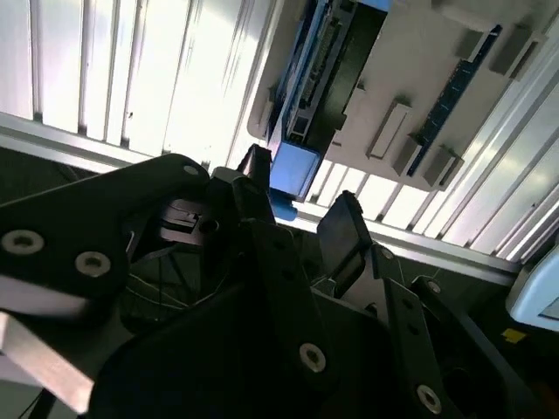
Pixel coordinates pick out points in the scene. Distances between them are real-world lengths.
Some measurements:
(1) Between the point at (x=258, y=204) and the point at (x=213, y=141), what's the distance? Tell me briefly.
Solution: Looks like 24.2 cm.
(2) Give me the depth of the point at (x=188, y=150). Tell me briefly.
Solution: Maybe 34.3 cm.
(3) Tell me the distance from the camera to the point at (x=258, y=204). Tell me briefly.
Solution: I'd say 11.2 cm.
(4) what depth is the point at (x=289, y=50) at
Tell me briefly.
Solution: Around 28.7 cm.
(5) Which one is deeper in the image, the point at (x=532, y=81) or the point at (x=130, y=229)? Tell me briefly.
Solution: the point at (x=532, y=81)
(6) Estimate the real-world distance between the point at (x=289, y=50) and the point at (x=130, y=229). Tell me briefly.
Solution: Just about 24.8 cm.
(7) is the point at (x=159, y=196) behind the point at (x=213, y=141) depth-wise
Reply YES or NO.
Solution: NO
